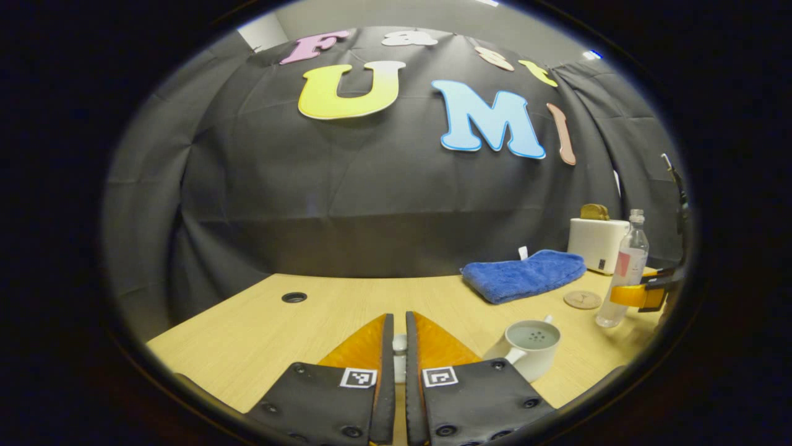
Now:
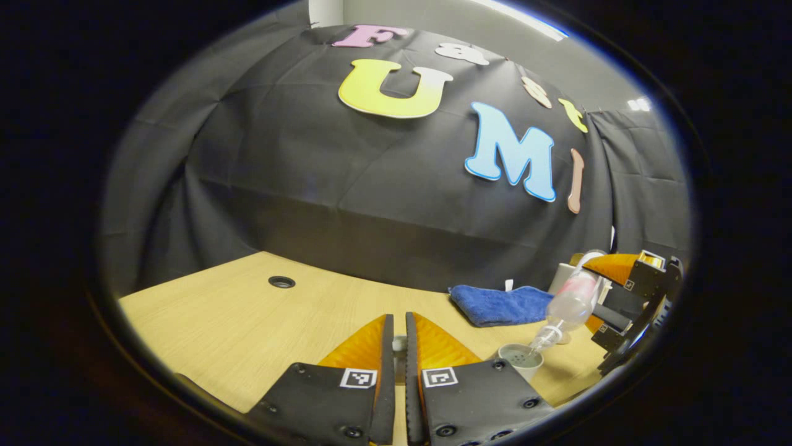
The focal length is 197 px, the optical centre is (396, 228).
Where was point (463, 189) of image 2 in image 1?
[447, 167]
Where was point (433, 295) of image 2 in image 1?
[445, 279]
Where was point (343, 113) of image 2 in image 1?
[308, 125]
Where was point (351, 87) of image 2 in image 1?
[309, 99]
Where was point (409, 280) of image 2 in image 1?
[420, 269]
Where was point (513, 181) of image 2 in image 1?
[496, 146]
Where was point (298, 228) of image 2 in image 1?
[300, 243]
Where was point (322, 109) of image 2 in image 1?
[287, 127]
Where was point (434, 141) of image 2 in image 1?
[405, 128]
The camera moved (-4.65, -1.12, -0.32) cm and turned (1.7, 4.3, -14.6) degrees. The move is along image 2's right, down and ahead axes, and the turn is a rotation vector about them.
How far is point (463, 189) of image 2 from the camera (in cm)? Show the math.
Match in image 1: (447, 167)
Lens distortion: too large to triangulate
Depth by eye ≈ 50.9 cm
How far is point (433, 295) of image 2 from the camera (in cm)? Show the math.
Match in image 1: (445, 279)
Lens distortion: too large to triangulate
Depth by eye ≈ 50.0 cm
